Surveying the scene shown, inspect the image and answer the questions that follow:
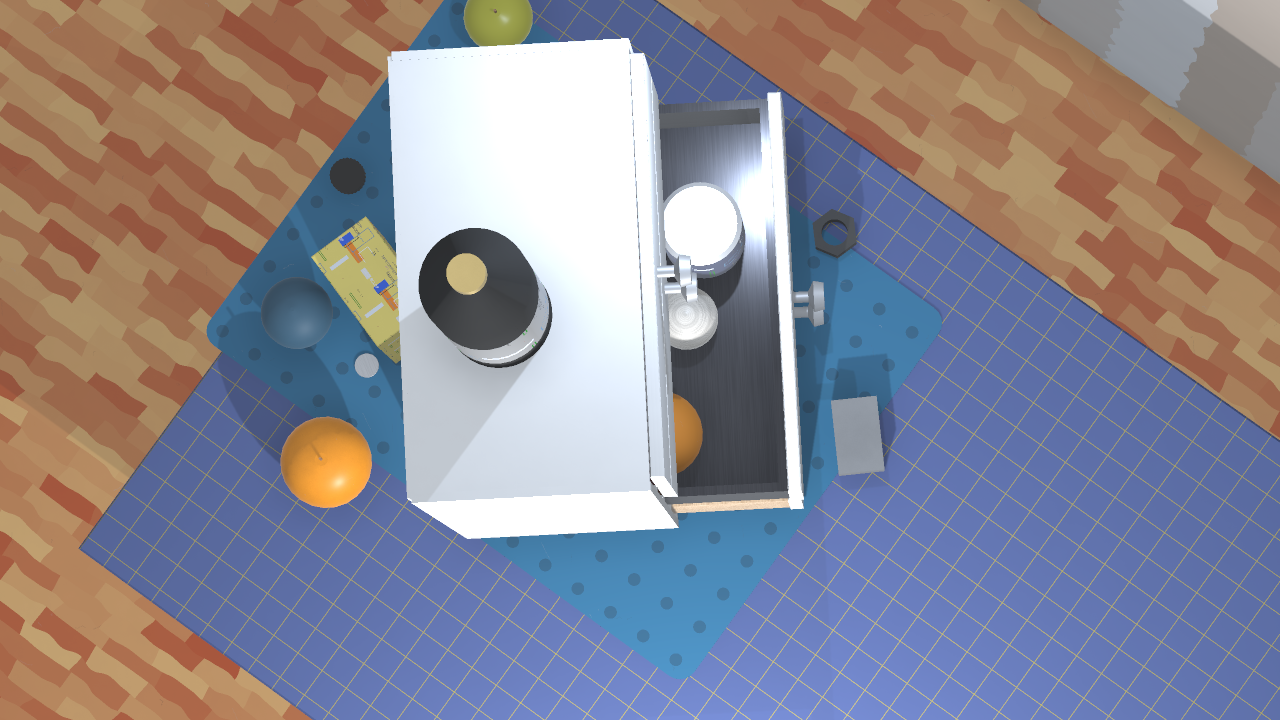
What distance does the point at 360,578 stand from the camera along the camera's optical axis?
14.714ft

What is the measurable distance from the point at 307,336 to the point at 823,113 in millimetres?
1002

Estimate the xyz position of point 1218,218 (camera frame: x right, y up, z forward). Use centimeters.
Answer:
(62.9, 15.4, 524.8)

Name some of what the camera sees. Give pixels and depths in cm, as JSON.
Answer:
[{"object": "block", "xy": [857, 435], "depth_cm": 444.5}, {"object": "nut", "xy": [828, 219], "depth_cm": 447.1}]

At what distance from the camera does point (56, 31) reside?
533.4 centimetres

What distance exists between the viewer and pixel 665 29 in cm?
451.8

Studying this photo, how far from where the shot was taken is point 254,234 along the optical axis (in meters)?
5.301

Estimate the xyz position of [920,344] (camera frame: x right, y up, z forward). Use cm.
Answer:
(26.0, 1.4, 447.7)

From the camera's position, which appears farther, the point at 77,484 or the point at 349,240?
the point at 77,484

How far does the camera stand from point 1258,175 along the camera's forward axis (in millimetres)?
5250

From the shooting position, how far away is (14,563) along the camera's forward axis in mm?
5281

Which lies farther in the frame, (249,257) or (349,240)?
(249,257)

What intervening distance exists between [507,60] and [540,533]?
2.022 ft

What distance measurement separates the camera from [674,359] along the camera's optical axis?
4347 mm

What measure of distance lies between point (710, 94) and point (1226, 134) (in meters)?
0.884

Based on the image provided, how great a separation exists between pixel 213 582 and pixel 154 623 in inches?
31.12

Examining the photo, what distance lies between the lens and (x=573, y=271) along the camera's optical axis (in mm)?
3973
